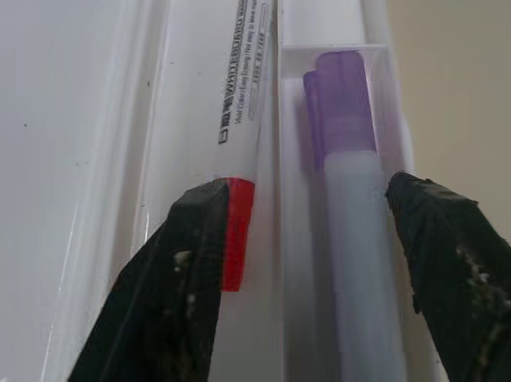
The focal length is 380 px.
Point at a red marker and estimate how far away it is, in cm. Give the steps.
Position in the image: (246, 81)
Opposite edges: (222, 117), (260, 122)
Size in pixels = √((260 - 222)² + (122 - 117)²) = 38 px
Real size ≈ 1.3 cm
Depth = focal length × real size / size in pixels = 380 × 1.3 / 38 = 13.0 cm
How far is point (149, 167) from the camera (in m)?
0.138
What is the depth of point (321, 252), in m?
0.117
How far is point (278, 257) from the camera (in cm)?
11.9
